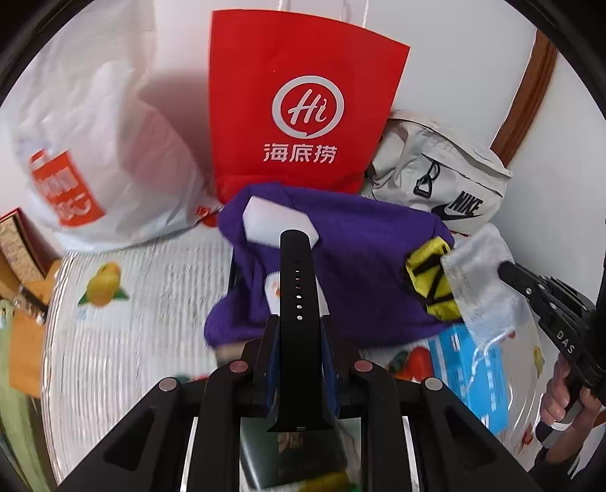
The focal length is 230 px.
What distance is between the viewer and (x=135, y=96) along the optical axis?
12.5cm

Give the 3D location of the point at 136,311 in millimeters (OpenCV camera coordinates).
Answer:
(-187, 56, 215)

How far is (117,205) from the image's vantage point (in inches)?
6.93

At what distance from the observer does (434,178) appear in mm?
311

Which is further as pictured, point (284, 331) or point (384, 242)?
point (384, 242)

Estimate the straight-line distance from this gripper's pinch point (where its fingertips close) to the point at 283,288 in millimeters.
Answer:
23

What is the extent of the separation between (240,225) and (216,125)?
0.410 ft

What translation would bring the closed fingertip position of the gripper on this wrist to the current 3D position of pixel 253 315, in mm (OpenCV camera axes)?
(-47, 19, 102)

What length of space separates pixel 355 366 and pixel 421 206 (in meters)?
0.359

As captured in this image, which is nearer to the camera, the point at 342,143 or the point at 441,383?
the point at 441,383

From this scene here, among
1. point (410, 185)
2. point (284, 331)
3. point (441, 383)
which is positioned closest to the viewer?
point (441, 383)

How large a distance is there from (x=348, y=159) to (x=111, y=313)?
0.369m

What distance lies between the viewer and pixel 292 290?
0.127m

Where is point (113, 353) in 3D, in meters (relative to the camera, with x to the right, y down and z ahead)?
(-0.205, 0.100, 0.182)

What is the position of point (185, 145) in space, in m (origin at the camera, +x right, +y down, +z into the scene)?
(-0.141, -0.146, 0.236)

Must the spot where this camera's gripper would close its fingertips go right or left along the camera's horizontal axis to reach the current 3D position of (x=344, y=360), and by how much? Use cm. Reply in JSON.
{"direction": "right", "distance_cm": 1.7}

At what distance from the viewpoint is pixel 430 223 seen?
0.351m

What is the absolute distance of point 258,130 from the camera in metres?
0.240

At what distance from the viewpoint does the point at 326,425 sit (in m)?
0.085

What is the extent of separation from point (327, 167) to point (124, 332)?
33.4 cm

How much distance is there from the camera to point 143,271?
0.244 m

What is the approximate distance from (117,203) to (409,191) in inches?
15.60

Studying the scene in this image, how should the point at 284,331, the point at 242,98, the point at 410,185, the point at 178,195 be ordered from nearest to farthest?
the point at 284,331, the point at 242,98, the point at 178,195, the point at 410,185

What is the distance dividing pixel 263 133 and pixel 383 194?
0.233 metres

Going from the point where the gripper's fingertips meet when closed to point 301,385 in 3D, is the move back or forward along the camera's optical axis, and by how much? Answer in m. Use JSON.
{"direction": "back", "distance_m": 0.035}

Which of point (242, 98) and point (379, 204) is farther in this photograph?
point (379, 204)

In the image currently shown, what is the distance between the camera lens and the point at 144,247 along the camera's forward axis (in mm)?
261
